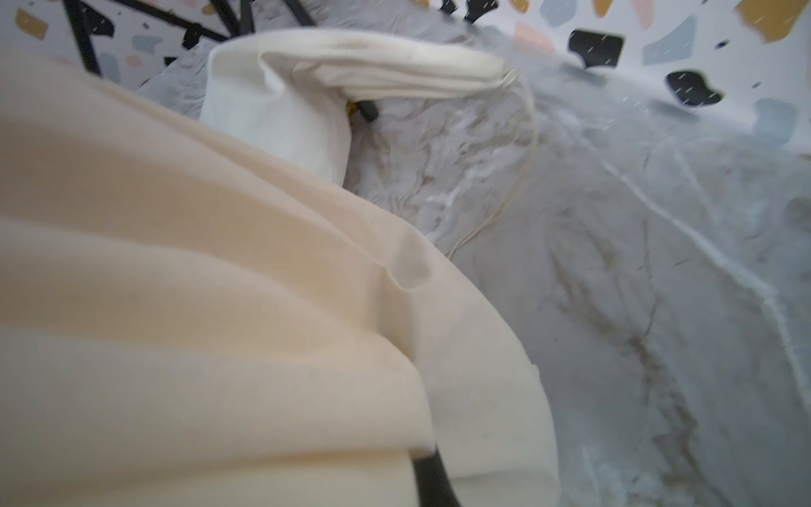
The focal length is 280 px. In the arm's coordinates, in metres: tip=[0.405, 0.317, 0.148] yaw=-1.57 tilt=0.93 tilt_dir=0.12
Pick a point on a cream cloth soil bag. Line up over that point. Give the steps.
Cream cloth soil bag: pixel (285, 78)
Spot straight below the gripper: (426, 408)
Gap right in the image ≈ -0.084 m
Gap up in the image ≈ 0.189 m
Image right, in the arm's axes = (cos(yaw), sin(yaw)) = (cos(-1.57), sin(-1.57)) = (0.001, -1.000)
Image up, in the arm's axes = (-sin(yaw), cos(yaw)) = (1.000, 0.001)
Move = gap right * image right + gap up * image up = -0.084 * (0.001, -1.000) + 0.189 * (1.000, 0.001) = (0.189, 0.084) m
New position = tip + move = (0.405, 0.317) + (0.189, 0.084) = (0.594, 0.401) m
Length of the move = sqrt(0.189^2 + 0.084^2) = 0.207 m
Lined up before moving (within 0.02 m)? 0.207 >= 0.02, so no
